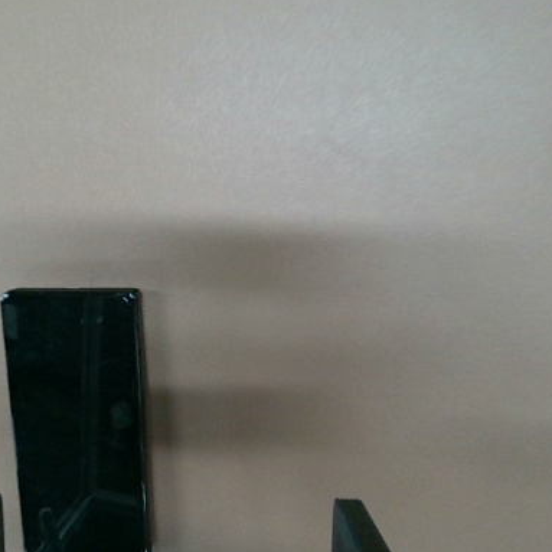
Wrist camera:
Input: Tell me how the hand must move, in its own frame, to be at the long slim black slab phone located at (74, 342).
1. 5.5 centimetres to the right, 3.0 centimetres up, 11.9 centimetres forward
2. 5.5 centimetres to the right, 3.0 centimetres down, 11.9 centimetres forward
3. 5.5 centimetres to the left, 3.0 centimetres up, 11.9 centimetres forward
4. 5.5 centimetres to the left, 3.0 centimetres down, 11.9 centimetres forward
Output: 3
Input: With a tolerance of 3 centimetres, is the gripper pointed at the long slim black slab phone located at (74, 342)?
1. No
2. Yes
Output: 1
